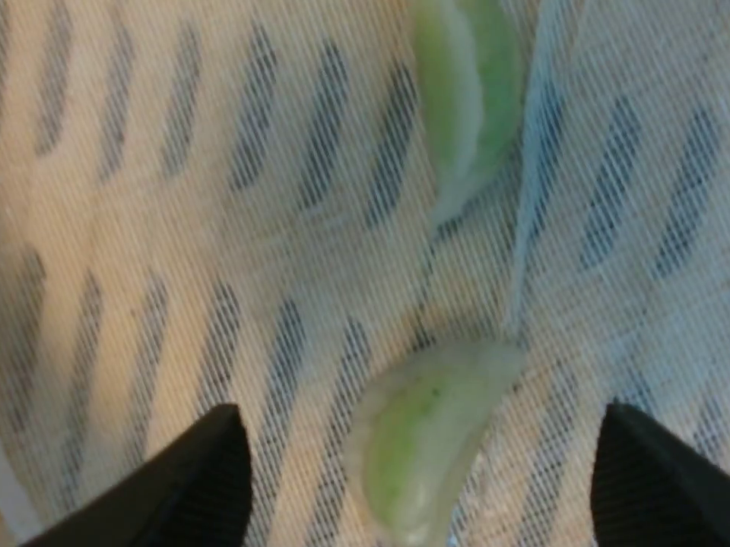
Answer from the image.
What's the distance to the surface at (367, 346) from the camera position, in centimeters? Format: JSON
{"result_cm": 14.6}
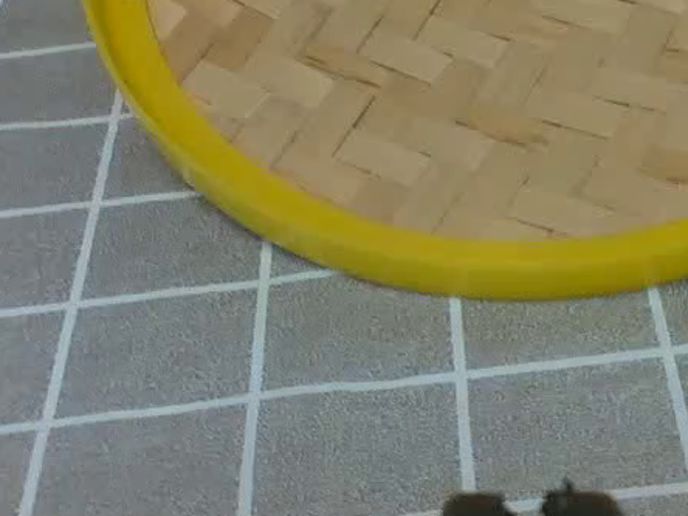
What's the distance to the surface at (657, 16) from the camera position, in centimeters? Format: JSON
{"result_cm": 36.5}
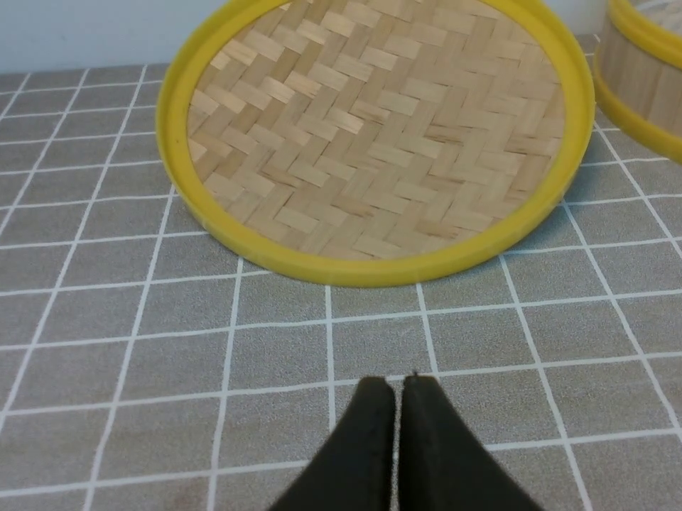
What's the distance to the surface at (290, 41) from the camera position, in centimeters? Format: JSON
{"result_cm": 43.0}
